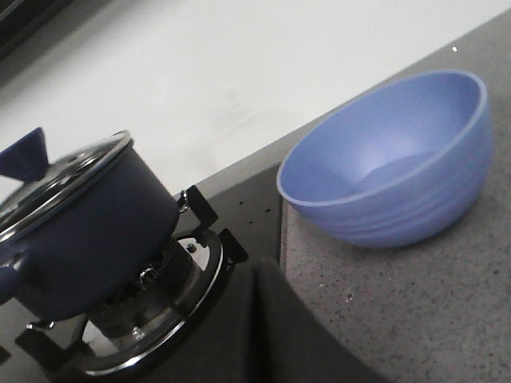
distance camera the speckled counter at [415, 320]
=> about 8.8 in
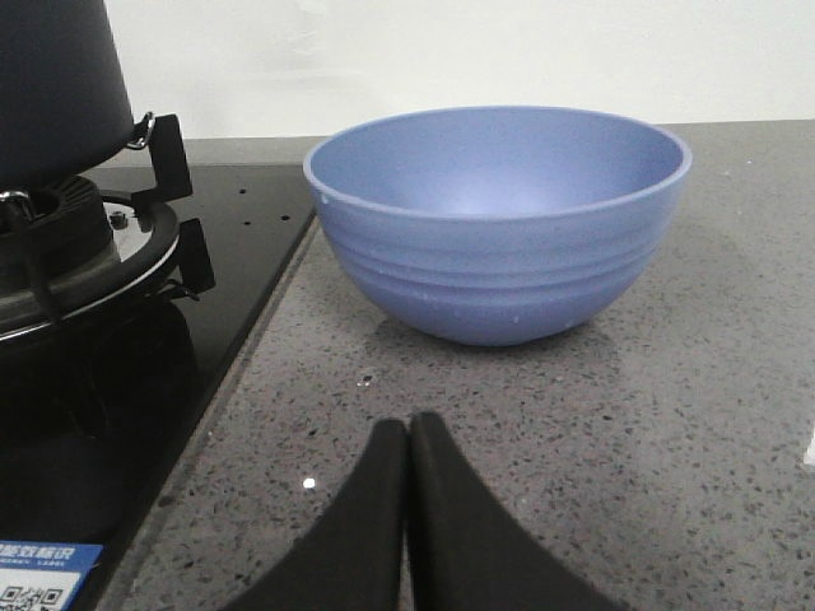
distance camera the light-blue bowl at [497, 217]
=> about 7.6 in
